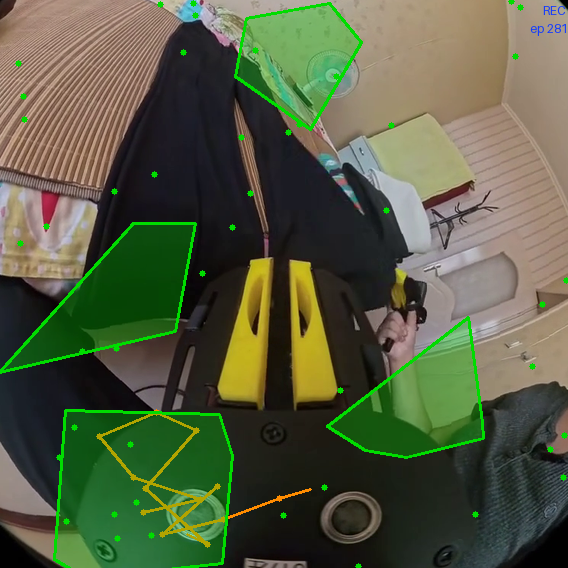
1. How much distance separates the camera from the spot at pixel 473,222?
~2.2 m
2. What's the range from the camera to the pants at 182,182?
~0.3 m
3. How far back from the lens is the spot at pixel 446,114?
~2.0 m
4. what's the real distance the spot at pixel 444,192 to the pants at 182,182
~3.1 m
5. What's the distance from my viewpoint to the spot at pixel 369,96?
~1.8 m
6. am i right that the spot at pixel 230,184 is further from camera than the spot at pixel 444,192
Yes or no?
no
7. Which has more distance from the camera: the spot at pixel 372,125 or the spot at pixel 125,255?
the spot at pixel 372,125
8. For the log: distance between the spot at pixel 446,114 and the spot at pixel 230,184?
~3.8 m
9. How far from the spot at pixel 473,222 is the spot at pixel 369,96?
~2.2 m
